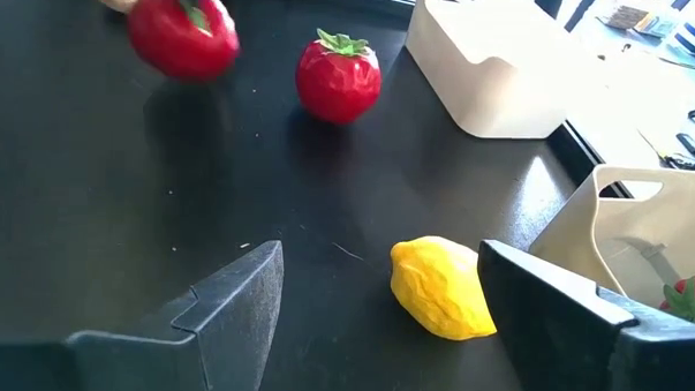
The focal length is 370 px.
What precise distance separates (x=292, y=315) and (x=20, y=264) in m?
0.135

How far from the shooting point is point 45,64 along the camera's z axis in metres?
0.273

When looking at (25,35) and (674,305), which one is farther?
(25,35)

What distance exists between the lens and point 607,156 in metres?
0.377

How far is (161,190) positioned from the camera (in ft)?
0.759

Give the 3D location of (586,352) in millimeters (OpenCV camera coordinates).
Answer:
(42, 27, 64)

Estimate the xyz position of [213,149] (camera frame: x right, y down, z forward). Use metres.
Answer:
(-0.094, -0.032, 0.264)

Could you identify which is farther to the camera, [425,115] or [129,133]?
[425,115]

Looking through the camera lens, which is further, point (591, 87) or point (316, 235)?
point (591, 87)

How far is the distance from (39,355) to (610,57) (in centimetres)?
418.5

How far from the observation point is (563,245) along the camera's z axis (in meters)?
0.241

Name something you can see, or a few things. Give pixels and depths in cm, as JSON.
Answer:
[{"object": "loose lemon", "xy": [443, 286], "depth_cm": 19.2}]

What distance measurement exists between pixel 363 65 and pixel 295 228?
5.17 inches

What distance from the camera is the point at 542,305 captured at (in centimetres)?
7.6

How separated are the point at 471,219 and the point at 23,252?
277 mm

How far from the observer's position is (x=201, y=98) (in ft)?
0.963

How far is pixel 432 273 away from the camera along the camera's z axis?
195 mm

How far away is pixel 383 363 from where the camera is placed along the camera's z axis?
201 millimetres
